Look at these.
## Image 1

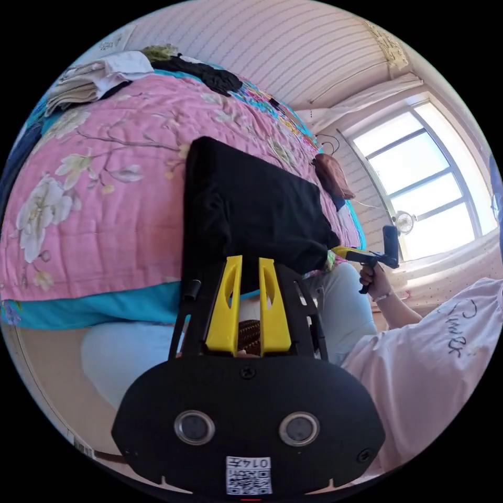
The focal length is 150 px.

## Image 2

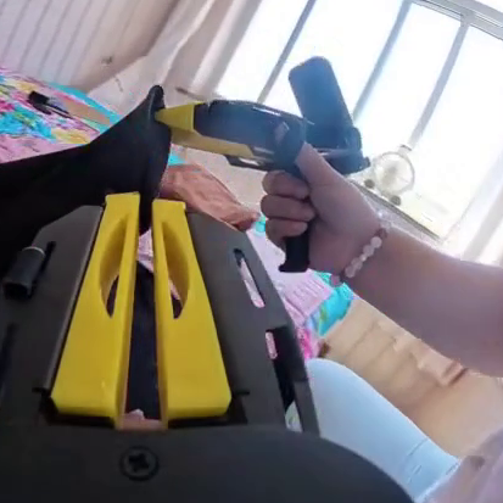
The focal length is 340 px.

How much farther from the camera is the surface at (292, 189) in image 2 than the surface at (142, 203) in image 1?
9.7 centimeters.
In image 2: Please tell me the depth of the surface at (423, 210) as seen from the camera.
178.1 centimeters.
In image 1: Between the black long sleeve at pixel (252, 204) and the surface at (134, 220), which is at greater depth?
The black long sleeve at pixel (252, 204).
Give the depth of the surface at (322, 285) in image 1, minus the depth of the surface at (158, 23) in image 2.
-157.4 centimeters.
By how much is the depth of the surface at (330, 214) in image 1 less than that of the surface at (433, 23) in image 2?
112.7 centimeters.
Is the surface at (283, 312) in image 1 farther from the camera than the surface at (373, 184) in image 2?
Nope.
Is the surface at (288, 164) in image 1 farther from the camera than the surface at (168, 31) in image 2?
Nope.
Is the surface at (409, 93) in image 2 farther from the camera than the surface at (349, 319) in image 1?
Yep.
